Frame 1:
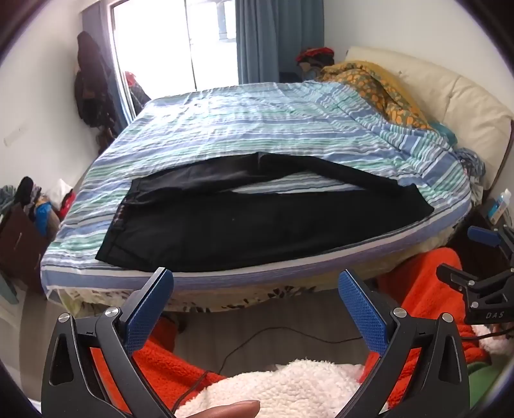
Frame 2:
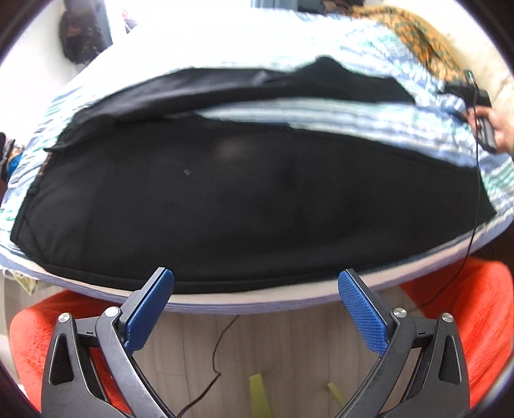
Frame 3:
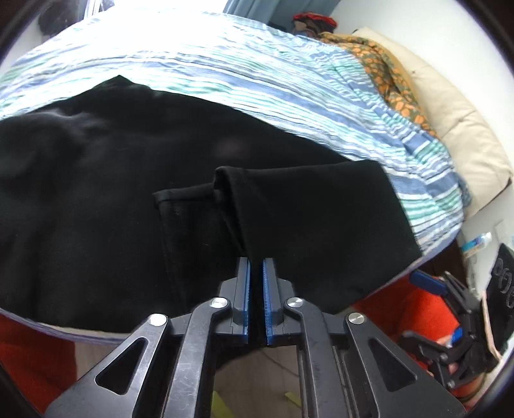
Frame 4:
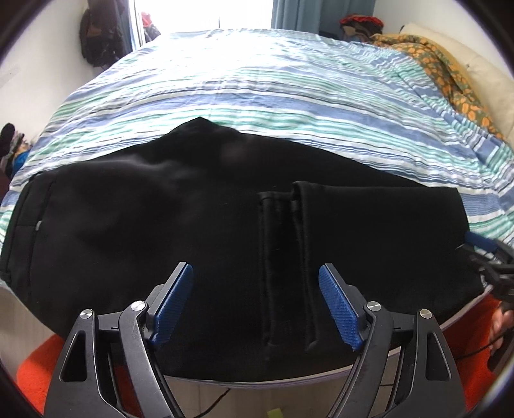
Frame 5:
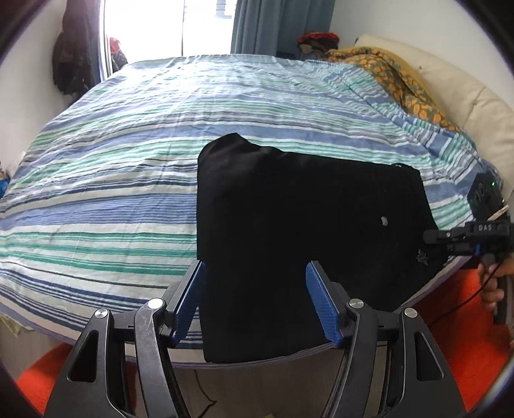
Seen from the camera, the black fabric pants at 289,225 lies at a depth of 21 cm.
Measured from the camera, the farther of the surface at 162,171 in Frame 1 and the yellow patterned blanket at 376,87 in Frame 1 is the yellow patterned blanket at 376,87 in Frame 1.
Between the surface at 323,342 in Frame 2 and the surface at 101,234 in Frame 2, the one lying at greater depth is the surface at 323,342 in Frame 2.
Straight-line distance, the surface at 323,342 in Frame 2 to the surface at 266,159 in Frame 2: 60 cm.
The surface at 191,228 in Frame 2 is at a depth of 17 cm.
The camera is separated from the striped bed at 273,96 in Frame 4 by 31 cm.
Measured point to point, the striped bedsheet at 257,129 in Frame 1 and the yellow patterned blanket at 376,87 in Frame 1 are 87 cm apart.
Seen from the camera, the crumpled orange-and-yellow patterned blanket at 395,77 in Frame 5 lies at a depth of 69 cm.
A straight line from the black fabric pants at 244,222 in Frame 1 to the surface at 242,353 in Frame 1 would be 55 cm long.
